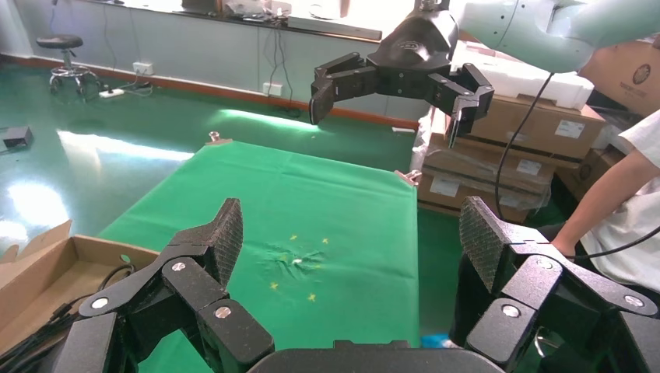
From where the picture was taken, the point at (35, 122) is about 98.8in away.
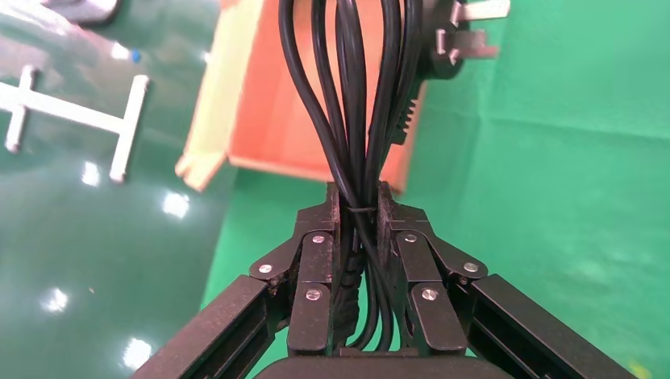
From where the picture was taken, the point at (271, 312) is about 4.1in away.
